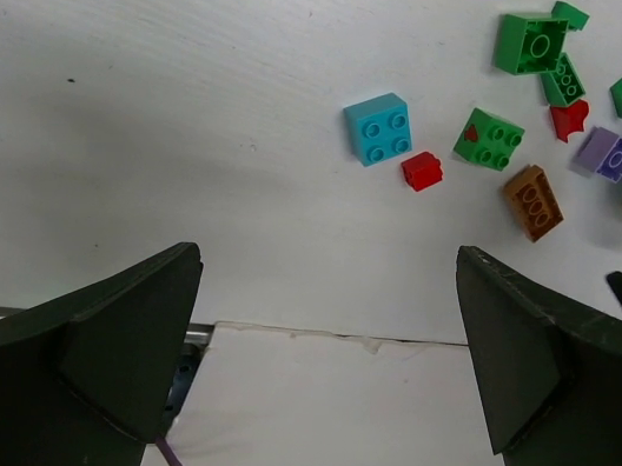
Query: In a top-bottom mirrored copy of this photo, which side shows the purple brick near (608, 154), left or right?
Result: right
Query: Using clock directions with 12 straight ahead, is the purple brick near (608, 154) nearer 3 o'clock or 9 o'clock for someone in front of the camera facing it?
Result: 9 o'clock
